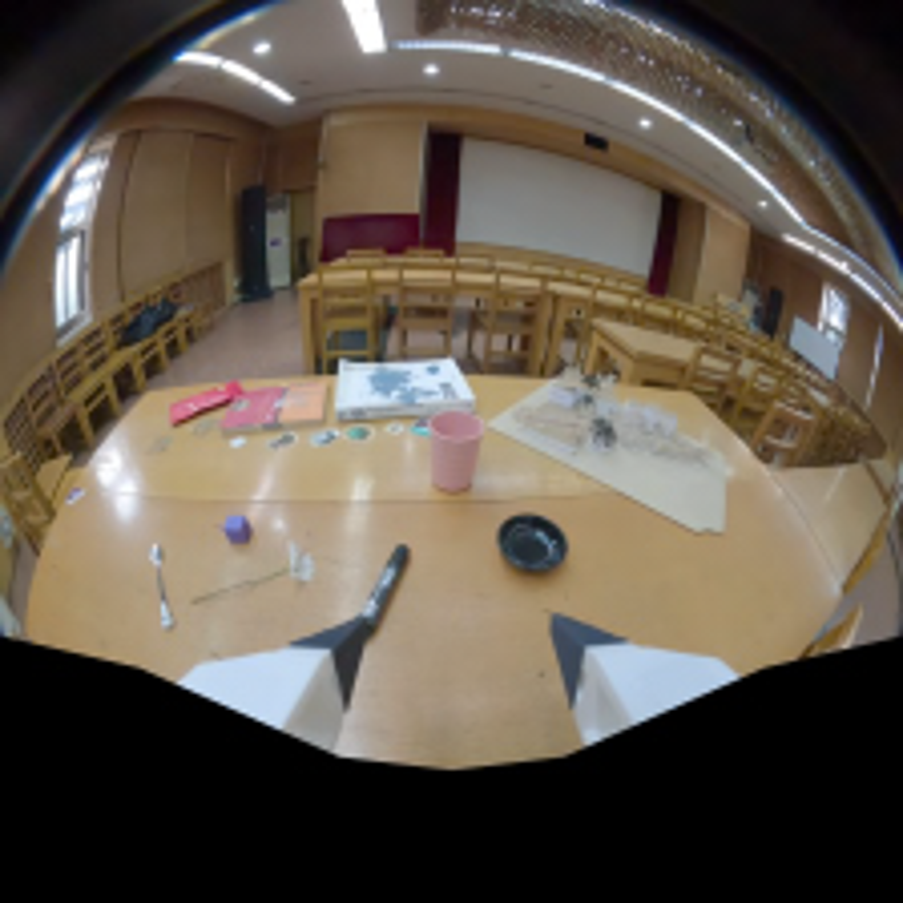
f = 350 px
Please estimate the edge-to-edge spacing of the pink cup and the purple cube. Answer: 11.0 in
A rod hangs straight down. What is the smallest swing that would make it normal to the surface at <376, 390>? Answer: 1 degree
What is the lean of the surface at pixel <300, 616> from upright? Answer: 90 degrees
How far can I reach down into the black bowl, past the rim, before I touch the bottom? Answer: 0.6 in
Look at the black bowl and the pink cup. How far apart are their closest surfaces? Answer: 3.5 in
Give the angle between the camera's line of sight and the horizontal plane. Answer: 37 degrees
